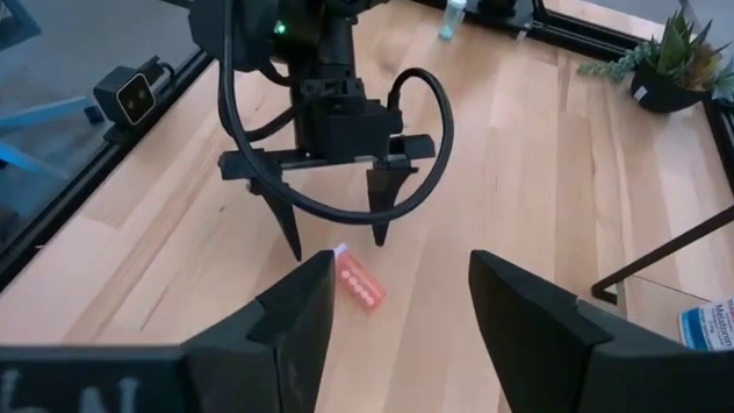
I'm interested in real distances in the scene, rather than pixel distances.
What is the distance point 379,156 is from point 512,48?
466 mm

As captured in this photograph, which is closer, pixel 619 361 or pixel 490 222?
pixel 619 361

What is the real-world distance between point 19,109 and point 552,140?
5.869 feet

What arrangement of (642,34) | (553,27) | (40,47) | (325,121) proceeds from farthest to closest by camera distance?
(40,47) → (642,34) → (553,27) → (325,121)

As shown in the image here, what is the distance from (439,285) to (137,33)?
6.437ft

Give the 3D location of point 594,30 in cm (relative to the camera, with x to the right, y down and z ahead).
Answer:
(39.6, -30.6, 64.9)

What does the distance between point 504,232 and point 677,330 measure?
0.556ft

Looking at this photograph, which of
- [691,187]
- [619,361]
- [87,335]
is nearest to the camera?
[619,361]

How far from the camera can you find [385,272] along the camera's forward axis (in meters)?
0.369

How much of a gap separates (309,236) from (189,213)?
0.398 feet

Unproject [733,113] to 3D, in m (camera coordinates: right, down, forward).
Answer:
(0.558, -0.141, 0.570)

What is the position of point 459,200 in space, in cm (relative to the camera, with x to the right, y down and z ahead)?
(10.6, -0.7, 43.0)

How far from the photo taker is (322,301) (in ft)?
0.295

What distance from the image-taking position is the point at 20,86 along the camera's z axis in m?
1.428

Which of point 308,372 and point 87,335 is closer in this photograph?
point 308,372

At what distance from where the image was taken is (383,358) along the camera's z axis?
1.067ft

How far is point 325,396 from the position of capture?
30.3 cm

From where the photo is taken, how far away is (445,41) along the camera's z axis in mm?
599

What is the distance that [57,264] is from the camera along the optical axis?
12.87 inches

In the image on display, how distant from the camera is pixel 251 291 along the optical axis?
0.339 metres

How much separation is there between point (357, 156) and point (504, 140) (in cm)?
29.6

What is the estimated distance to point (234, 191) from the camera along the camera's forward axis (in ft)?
1.289

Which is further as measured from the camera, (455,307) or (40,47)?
(40,47)
